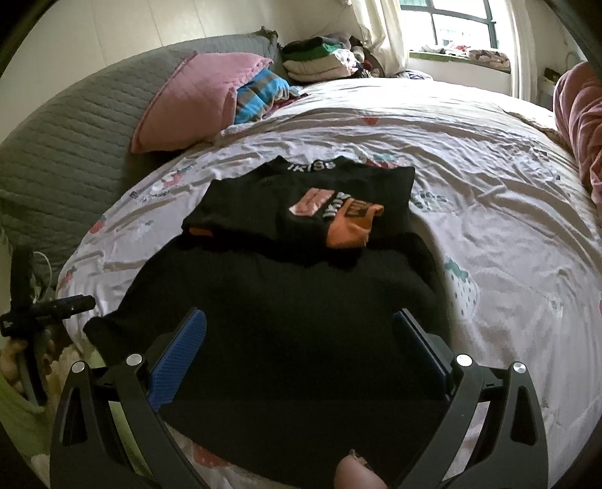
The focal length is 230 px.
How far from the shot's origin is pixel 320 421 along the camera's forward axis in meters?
0.14

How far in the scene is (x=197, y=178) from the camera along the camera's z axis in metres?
0.55

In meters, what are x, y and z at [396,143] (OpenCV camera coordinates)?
(0.215, -0.227, 0.438)

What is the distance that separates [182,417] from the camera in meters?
0.15

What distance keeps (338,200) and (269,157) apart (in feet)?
0.97

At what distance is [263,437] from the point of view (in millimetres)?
131

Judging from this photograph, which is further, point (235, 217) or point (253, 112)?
point (253, 112)

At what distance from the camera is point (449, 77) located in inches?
62.88

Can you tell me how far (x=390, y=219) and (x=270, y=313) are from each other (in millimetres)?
183

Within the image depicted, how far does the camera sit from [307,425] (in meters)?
0.14

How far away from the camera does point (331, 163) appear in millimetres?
428

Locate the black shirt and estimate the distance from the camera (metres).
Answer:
(285, 301), 0.229 metres

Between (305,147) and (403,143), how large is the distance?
23.4 cm

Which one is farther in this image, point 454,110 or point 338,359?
point 454,110

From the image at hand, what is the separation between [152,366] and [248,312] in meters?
0.17

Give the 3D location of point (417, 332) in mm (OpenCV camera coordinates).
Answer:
(52, 37, 86)

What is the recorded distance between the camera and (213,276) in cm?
27.7

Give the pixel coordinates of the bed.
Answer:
(489,158)

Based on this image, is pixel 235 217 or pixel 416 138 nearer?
pixel 235 217
